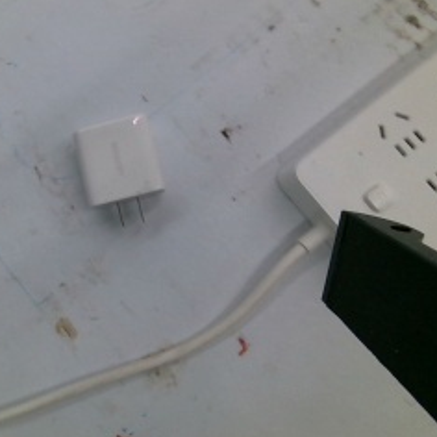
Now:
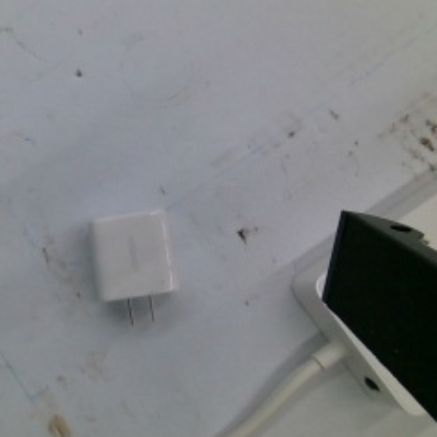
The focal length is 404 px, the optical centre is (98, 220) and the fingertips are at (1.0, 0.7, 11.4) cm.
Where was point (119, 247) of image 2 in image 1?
[104, 155]
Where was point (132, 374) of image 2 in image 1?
[128, 275]
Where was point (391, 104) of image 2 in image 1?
out of view
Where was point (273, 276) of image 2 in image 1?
[258, 171]
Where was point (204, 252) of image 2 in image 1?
[189, 154]
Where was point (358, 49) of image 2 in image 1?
out of view
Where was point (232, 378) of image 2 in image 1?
[223, 270]
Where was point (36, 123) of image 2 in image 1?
[16, 46]
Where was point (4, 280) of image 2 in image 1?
[2, 200]
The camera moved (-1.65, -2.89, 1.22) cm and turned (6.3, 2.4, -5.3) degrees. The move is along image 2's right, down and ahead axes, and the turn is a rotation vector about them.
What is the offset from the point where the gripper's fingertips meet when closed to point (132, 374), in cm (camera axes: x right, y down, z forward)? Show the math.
Match in image 1: (128, 275)
Lens distortion: small
Corrected for the turn = (128, 275) rotated by (-6.3, -2.4, 5.3) degrees = (104, 323)
Disparity in y = 323 - 374 = -51 px
Pixels from centre = 323 - 220 = 103 px
Depth = (focal length * move down - pixels from centre * move ahead) / disparity = (404 * (-2.89) - 103 * 1.22) / (-51) = (-1167.56 - 125.66) / (-51) = -1293.22 / (-51) = 25.4 cm
Right of the camera = (x - centre x) * depth / focal length = (132 - 98) * 25.4 / 404 = 2.1 cm
Down from the camera = (y - centre y) * depth / focal length = (374 - 220) * 25.4 / 404 = 9.7 cm
From the fingertips = (right, down, depth) - fingertips = (2.1, 9.7, 25.4) - (1.0, 0.7, 11.4) = (1.1, 9.0, 14.0) cm
Between the fingers? no
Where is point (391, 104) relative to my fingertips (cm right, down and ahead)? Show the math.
Match in image 1: out of view, so can't triangulate
Depth: about 26.6 cm
Right of the camera: about 19.6 cm
Down from the camera: about -7.7 cm
From the fingertips = (right, down, depth) - fingertips = (19.6, -7.7, 26.6) - (1.0, 0.7, 11.4) = (18.6, -8.4, 15.2) cm
Between the fingers? no
